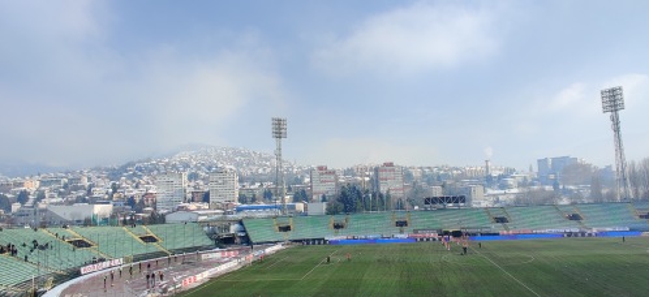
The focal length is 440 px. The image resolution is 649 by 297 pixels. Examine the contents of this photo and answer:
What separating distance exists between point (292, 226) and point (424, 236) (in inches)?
823

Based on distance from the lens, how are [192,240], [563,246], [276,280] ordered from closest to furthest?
[276,280], [563,246], [192,240]

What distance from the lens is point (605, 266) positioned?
3413 cm

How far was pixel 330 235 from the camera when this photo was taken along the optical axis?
69.4 metres

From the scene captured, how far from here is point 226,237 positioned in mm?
68340

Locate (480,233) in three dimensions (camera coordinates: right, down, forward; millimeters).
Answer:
(23261, 12799, 65830)

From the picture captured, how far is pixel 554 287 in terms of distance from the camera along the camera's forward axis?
27.0 m

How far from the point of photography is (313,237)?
6834 cm

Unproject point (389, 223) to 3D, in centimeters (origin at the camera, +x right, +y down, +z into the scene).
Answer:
(1049, 1223, 7177)

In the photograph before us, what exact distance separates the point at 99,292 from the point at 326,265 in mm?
19123

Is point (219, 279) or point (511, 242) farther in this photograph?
point (511, 242)

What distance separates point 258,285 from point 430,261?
17375 millimetres

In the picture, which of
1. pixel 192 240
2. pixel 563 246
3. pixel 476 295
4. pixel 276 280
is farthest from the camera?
pixel 192 240

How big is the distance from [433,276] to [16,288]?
30.3m

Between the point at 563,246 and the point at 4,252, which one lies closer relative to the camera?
the point at 4,252

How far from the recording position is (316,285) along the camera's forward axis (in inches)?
1217

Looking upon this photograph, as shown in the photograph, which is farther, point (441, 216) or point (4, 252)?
point (441, 216)

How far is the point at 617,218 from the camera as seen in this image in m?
66.0

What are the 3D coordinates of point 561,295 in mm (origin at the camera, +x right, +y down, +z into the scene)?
(13367, 8303, 24791)

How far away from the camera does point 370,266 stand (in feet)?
130

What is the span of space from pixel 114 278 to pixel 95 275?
2746 millimetres

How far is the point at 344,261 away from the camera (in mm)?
44360

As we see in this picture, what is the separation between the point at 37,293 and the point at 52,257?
12.6 metres
